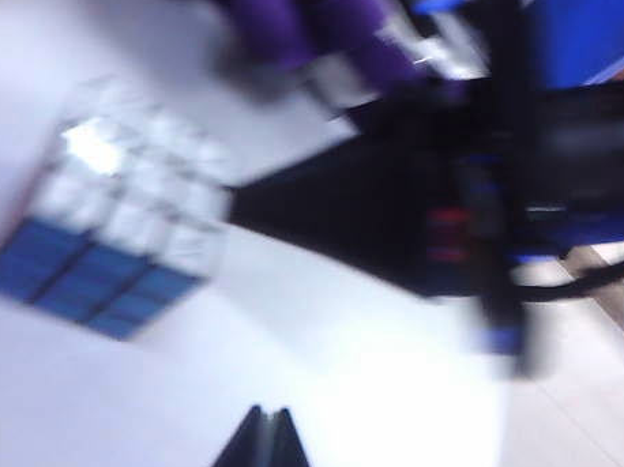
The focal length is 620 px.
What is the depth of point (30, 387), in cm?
20.0
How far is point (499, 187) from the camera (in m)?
0.197
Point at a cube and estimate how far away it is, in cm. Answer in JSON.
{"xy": [112, 223], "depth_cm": 18.1}
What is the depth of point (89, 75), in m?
0.278
